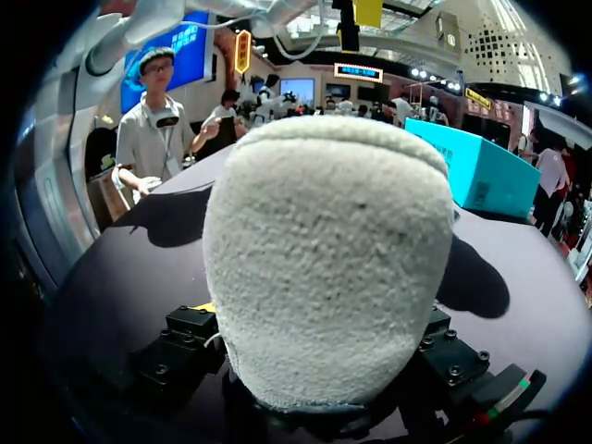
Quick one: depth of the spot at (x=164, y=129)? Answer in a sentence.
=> The photo places the spot at (x=164, y=129) at a depth of 27.1 in.
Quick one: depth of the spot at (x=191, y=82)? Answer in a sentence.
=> The photo places the spot at (x=191, y=82) at a depth of 32.9 in.
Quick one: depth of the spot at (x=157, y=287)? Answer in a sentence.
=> The photo places the spot at (x=157, y=287) at a depth of 5.3 in.
